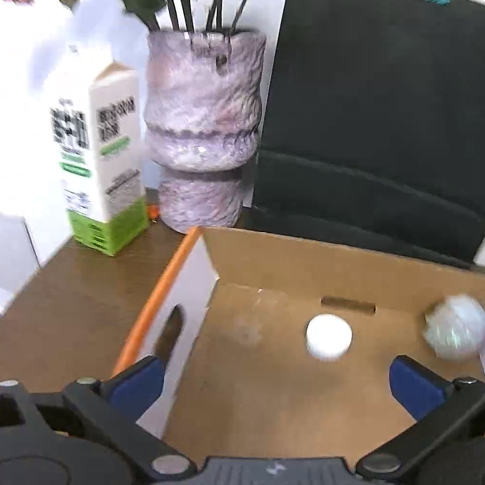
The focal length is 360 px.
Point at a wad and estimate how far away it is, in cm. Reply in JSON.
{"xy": [456, 329], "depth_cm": 31.4}
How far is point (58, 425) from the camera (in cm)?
7.8
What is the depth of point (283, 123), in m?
0.326
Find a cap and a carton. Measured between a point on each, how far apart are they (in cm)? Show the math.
Cap: at (327, 336), depth ≈ 32.2 cm
Carton: at (102, 156), depth ≈ 31.4 cm
Gap in the image plane ≈ 27.9 cm
Depth gap = 32.2 − 31.4 = 0.8 cm
Total distance = √(gap in the image plane² + depth gap²) = √(27.9² + 0.8²) = 27.9 cm
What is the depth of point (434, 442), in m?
0.065
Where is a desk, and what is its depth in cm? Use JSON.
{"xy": [59, 315], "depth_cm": 31.7}
